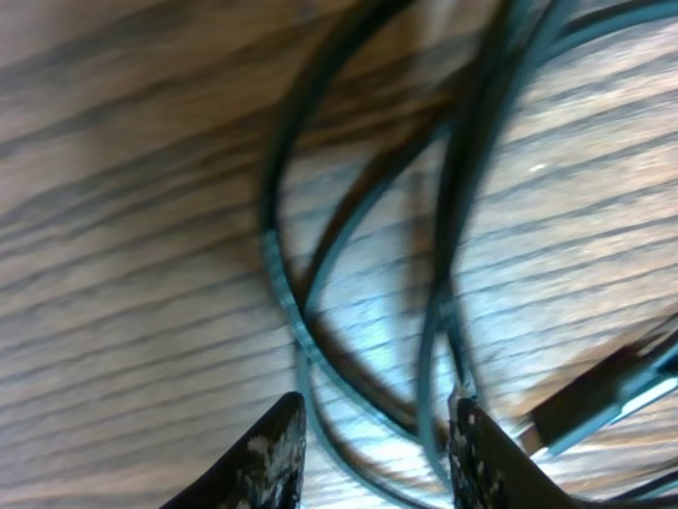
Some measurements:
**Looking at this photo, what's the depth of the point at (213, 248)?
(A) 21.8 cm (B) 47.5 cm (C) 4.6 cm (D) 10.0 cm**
D

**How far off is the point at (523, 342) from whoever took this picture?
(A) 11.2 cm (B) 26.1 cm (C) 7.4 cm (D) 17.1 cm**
A

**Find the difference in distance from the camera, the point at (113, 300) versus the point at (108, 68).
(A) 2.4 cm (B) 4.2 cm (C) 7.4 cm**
A

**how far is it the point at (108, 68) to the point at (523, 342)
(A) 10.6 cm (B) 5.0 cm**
A

